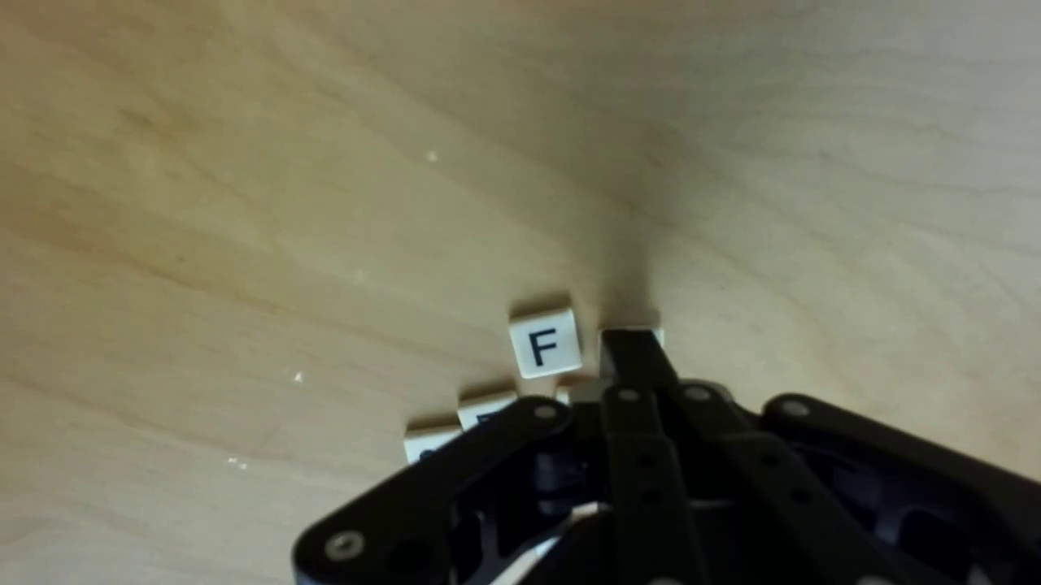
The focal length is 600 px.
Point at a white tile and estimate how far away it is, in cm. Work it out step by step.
Pixel: (543, 334)
Endpoints: (514, 351), (578, 337)
Size in pixels = √((578 - 514)² + (351 - 337)²) = 66 px
Actual size ≈ 1.9 cm
Distance = focal length · actual size / size in pixels = 600 · 1.9 / 66 = 17.3 cm
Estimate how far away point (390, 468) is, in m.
0.194
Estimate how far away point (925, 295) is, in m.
0.172
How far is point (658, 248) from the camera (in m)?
0.165
